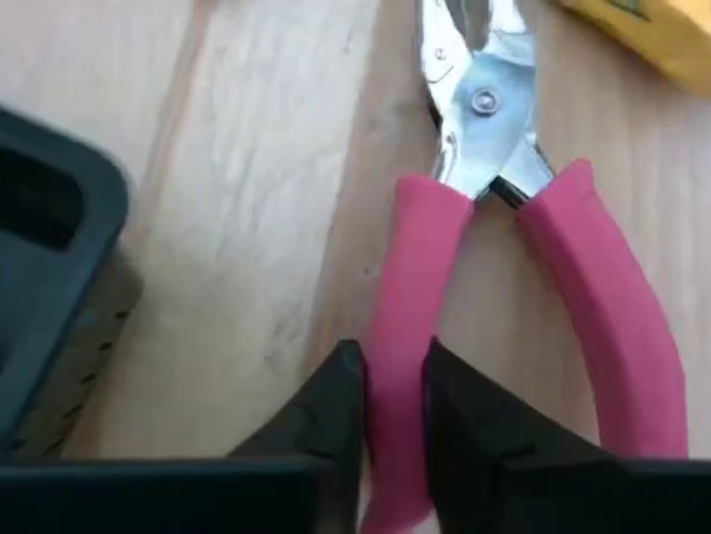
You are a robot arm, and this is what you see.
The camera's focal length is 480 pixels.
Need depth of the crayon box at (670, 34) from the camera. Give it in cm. 11.0
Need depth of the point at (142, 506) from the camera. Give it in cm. 3.5
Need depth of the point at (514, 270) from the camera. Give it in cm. 11.4
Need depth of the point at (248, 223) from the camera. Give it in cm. 10.8
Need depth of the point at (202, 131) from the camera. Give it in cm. 11.0
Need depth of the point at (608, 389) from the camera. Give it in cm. 9.8
